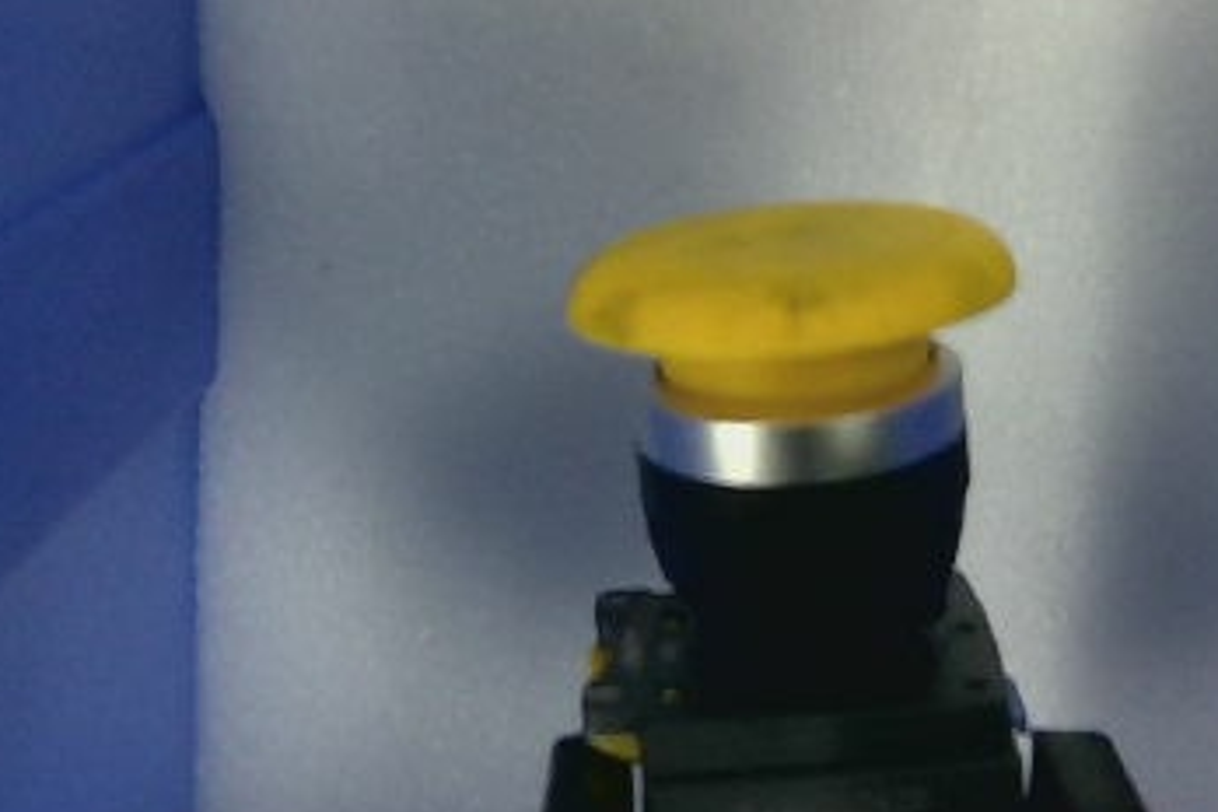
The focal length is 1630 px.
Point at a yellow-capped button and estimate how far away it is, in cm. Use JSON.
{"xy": [778, 313], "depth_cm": 13.8}
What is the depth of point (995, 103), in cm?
18.3
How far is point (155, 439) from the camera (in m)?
0.183
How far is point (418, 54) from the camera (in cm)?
18.4
